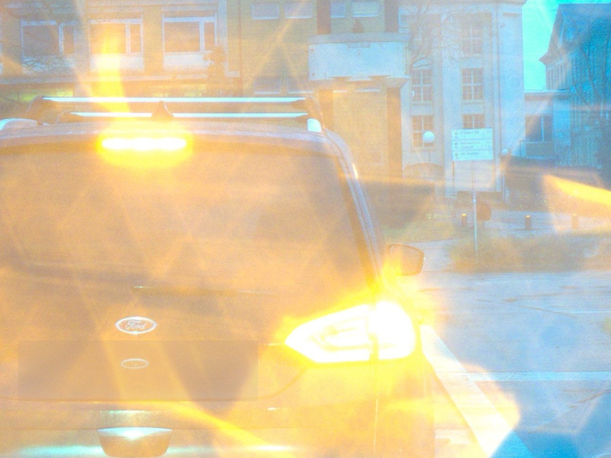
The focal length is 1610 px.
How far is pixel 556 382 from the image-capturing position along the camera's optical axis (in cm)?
1254

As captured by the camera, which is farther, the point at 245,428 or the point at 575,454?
the point at 575,454

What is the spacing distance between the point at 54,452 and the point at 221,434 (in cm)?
49

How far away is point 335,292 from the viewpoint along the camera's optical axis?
15.4 ft

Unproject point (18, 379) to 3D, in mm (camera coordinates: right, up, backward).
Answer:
(-833, -434, -4713)

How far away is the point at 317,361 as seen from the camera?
15.7ft

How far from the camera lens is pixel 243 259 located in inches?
188

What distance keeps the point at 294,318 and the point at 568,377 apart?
816cm

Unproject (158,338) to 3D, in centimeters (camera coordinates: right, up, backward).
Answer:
(-43, -32, -474)

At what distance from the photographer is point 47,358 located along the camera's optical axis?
185 inches

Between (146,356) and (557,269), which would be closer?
(146,356)

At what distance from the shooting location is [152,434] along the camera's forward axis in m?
4.70

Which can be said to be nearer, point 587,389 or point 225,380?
point 225,380

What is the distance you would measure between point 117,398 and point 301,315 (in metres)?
0.58

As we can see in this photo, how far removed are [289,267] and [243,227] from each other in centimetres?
18

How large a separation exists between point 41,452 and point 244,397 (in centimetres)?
61

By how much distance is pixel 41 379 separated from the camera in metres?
4.68

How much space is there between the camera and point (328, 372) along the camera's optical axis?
4.78 m

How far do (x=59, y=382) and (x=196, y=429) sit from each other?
0.42m

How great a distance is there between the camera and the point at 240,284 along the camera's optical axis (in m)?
4.78

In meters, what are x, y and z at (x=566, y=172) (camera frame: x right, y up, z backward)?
(2.04, 0.44, -12.58)
